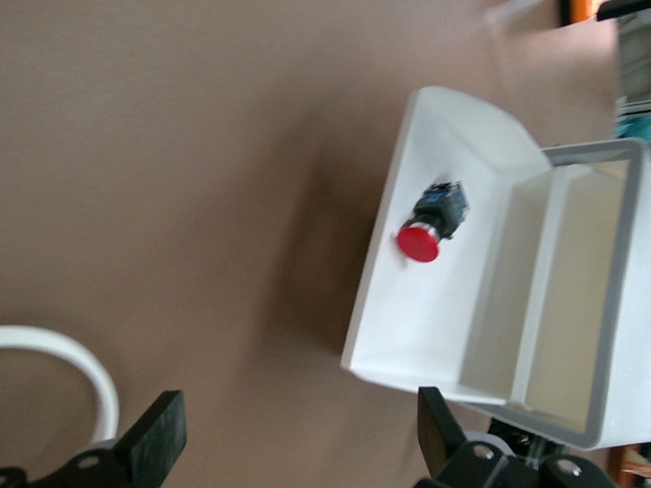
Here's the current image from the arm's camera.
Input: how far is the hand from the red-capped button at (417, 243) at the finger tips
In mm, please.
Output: 198 mm
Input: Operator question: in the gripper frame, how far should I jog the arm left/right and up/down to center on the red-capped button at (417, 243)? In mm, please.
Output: right: 85 mm and up: 52 mm
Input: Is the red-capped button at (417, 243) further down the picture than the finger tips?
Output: no
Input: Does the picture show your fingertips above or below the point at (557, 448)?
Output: above
